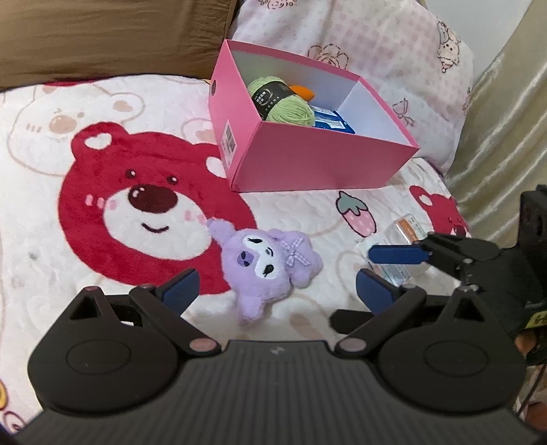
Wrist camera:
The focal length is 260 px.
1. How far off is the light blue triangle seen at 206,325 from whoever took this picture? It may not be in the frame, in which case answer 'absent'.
absent
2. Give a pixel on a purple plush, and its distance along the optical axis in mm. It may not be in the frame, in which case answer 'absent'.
268,262, 222 mm
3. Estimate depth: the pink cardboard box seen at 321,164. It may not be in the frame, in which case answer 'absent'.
304 mm
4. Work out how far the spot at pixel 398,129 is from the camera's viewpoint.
384 mm
